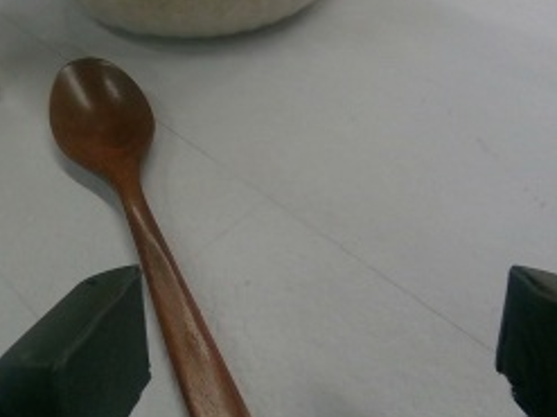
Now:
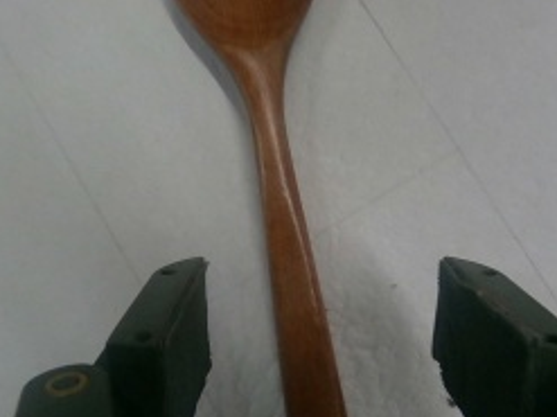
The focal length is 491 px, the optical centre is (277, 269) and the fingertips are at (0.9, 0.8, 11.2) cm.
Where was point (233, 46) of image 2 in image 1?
[103, 164]
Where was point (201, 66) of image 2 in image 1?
[85, 189]
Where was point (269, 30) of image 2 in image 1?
[125, 153]
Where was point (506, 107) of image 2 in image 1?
[292, 171]
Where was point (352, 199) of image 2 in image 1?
[204, 239]
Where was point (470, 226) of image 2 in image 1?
[291, 238]
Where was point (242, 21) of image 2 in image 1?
[107, 152]
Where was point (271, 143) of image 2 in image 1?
[139, 214]
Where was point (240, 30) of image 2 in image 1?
[107, 157]
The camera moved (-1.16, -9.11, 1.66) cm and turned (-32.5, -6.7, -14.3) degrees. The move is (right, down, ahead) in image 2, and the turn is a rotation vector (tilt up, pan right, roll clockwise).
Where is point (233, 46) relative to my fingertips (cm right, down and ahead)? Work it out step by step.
Same point in image 1: (103, 164)
Lens distortion: small
Corrected for the turn = (103, 164) rotated by (32.5, 6.7, 14.3) degrees = (197, -254)
Disparity in y = -254 - 46 = -300 px
Pixels from centre = -254 - 269 = -523 px
Depth = (focal length * move down - pixels from centre * move ahead) / disparity = (491 * (-9.11) - (-523) * 1.66) / (-300) = (-4473.01 - (-868.18)) / (-300) = -3604.83 / (-300) = 12.0 cm
Right of the camera = (x - centre x) * depth / focal length = (233 - 277) * 12.0 / 491 = -1.1 cm
Down from the camera = (y - centre y) * depth / focal length = (46 - 269) * 12.0 / 491 = -5.5 cm
Offset = (right, down, depth) - fingertips = (-1.1, -5.5, 12.0) - (0.9, 0.8, 11.2) = (-2.0, -6.3, 0.8) cm
Would the fingertips close on that exact spot? no
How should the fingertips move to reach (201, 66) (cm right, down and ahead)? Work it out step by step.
Same point in image 1: (85, 189)
Lens distortion: small
Corrected for the turn = (85, 189) rotated by (32.5, 6.7, 14.3) degrees = (170, -214)
Disparity in y = -214 - 66 = -280 px
Pixels from centre = -214 - 269 = -483 px
Depth = (focal length * move down - pixels from centre * move ahead) / disparity = (491 * (-9.11) - (-483) * 1.66) / (-280) = (-4473.01 - (-801.78)) / (-280) = -3671.23 / (-280) = 13.1 cm
Right of the camera = (x - centre x) * depth / focal length = (201 - 277) * 13.1 / 491 = -2.0 cm
Down from the camera = (y - centre y) * depth / focal length = (66 - 269) * 13.1 / 491 = -5.4 cm
Offset = (right, down, depth) - fingertips = (-2.0, -5.4, 13.1) - (0.9, 0.8, 11.2) = (-2.9, -6.2, 1.9) cm
Would the fingertips close on that exact spot? no
